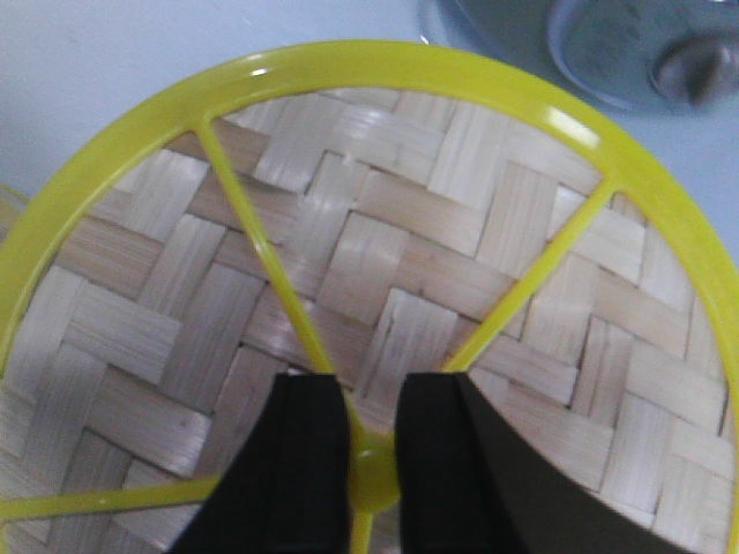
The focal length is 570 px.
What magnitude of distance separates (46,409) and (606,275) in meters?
0.140

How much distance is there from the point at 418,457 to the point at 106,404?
76mm

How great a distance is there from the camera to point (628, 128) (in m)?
0.329

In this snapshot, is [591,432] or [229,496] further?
[591,432]

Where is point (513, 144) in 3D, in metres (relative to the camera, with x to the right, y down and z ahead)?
(0.041, -0.033, 0.159)

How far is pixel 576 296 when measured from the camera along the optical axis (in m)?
0.146

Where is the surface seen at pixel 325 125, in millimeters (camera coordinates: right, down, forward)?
(-11, -38, 155)

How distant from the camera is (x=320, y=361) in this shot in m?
0.131

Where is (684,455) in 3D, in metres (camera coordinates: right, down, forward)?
(0.076, 0.046, 0.138)

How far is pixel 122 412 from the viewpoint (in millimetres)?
128

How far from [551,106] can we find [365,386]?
9.5cm

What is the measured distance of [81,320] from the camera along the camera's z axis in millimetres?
136

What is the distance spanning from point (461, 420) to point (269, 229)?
0.069 metres

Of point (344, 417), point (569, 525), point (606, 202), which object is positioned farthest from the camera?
point (606, 202)

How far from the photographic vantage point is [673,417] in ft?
0.460

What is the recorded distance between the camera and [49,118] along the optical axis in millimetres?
329

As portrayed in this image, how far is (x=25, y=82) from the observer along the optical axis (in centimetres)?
33.3

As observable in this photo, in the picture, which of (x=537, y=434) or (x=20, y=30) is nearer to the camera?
(x=537, y=434)

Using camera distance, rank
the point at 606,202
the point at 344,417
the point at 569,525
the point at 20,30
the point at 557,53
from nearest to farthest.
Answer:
the point at 569,525 < the point at 344,417 < the point at 606,202 < the point at 557,53 < the point at 20,30

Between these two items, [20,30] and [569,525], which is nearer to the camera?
[569,525]

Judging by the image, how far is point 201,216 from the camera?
0.145 m

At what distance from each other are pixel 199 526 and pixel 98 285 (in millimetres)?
84

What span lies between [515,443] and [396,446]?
0.021 meters
